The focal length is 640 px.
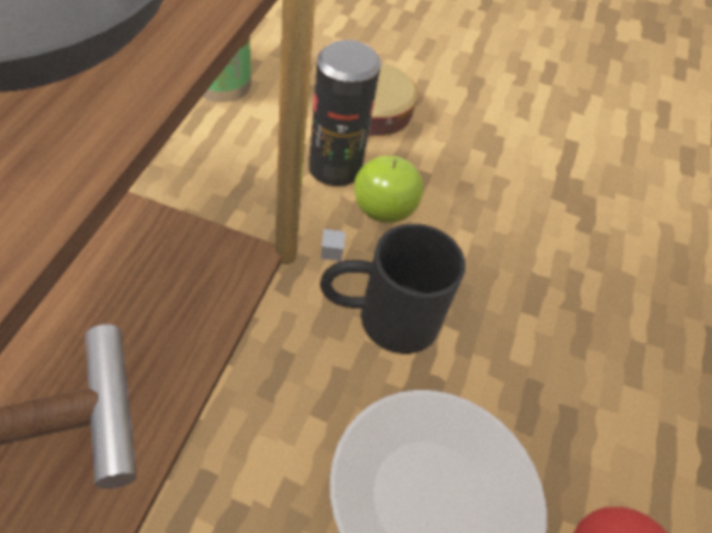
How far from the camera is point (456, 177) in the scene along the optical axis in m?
0.64

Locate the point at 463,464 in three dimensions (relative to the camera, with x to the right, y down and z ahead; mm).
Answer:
(74, 138, 472)

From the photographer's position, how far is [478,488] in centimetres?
46.4

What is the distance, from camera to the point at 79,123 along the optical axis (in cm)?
24.5

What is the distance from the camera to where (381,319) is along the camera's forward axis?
19.39 inches

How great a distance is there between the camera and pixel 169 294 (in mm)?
511

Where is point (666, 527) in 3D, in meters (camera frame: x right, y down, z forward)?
(0.207, 0.174, 0.471)

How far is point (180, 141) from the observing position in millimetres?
627

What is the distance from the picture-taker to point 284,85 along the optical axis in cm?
40.0

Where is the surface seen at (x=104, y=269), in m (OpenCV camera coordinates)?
(-0.208, 0.002, 0.517)

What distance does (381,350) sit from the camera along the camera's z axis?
0.52 metres

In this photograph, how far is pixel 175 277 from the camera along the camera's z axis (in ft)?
1.71
